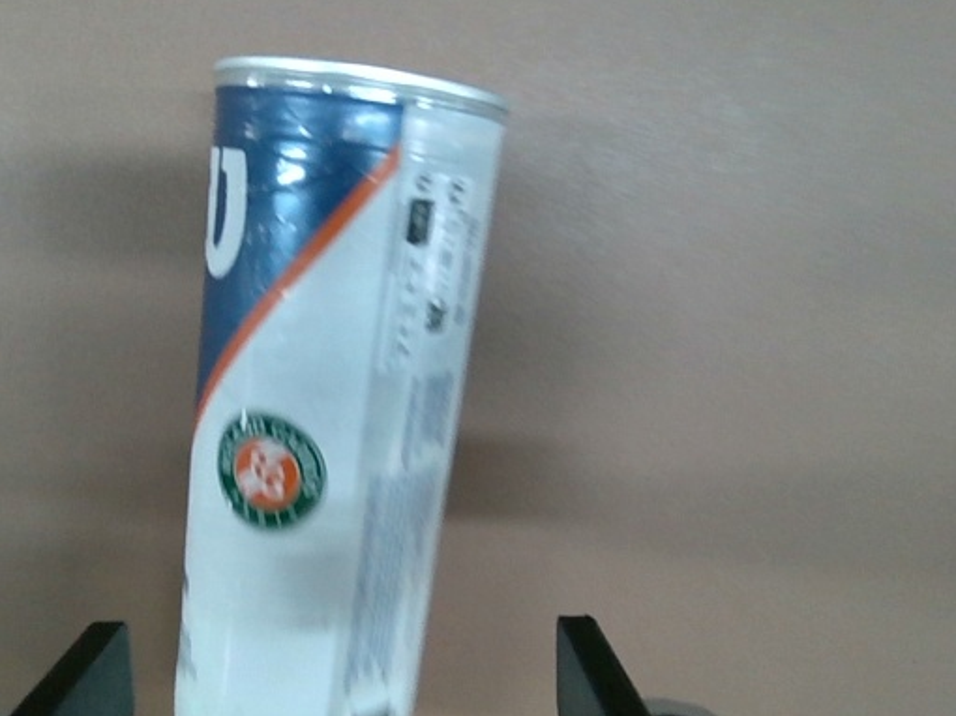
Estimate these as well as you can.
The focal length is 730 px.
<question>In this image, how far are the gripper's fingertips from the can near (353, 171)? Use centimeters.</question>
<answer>Approximately 10.1 cm</answer>
